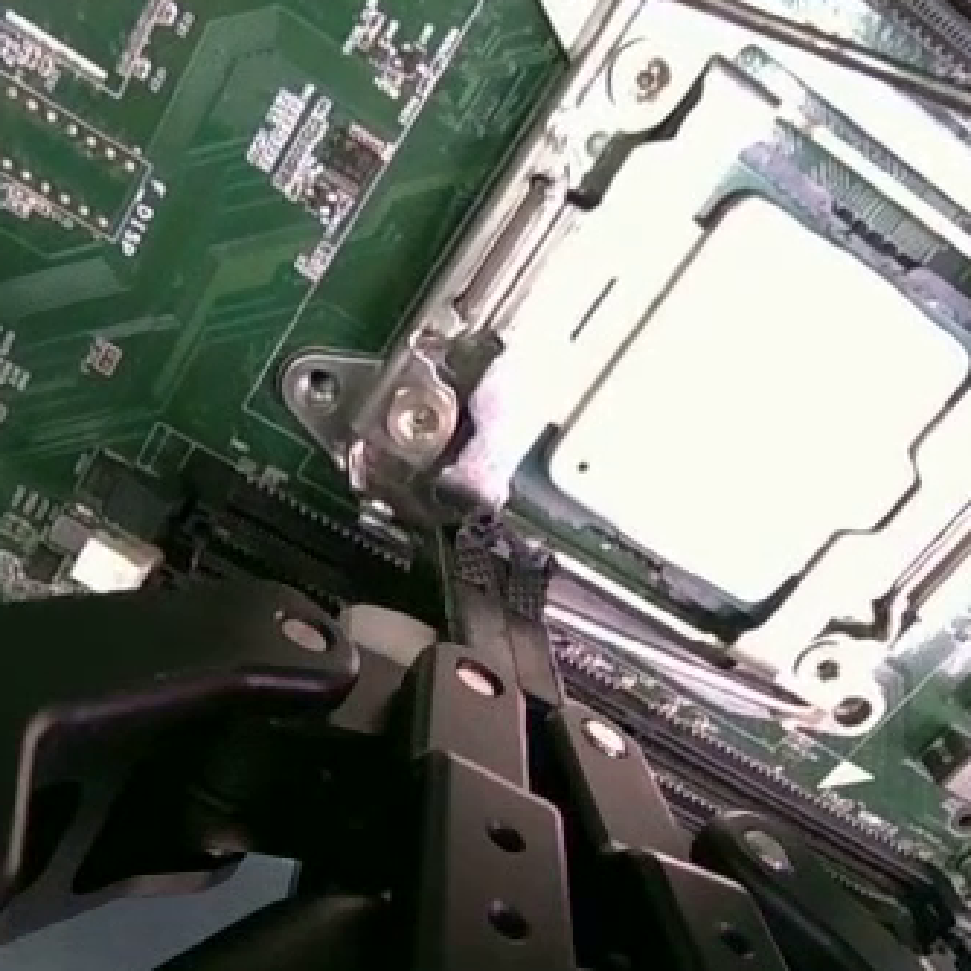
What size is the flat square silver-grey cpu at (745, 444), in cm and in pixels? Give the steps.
Real size ≈ 4.2 cm
Edge pixels: (666, 556), (869, 272)
Size in pixels = √((869 - 666)² + (556 - 272)²) = 349 px
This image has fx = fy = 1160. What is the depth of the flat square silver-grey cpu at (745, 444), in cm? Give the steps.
Depth = focal length × real size / size in pixels = 1160 × 4.2 / 349 = 14.0 cm
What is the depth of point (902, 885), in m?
0.187
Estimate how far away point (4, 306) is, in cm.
14.5
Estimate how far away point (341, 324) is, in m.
0.146
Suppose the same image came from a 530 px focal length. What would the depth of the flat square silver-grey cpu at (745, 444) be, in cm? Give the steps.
Depth = focal length × real size / size in pixels = 530 × 4.2 / 349 = 6.4 cm
